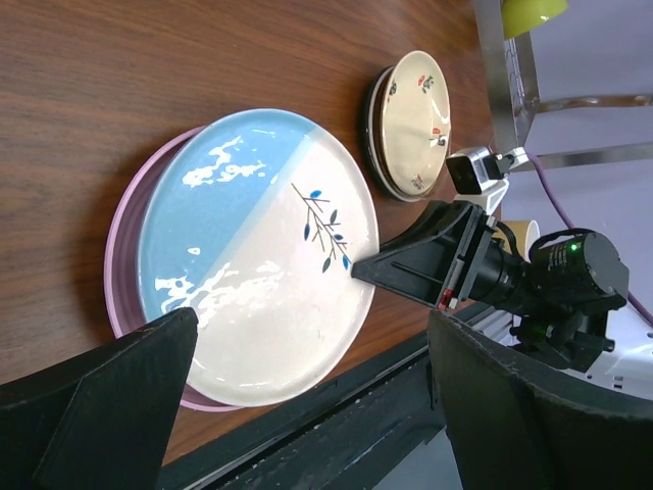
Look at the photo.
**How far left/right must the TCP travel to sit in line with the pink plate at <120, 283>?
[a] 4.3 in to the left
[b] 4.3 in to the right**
a

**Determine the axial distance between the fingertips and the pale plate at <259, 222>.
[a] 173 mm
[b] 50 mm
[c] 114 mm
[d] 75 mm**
c

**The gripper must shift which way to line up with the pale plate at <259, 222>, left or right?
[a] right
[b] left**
b

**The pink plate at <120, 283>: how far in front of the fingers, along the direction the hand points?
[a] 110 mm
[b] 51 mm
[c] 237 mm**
b

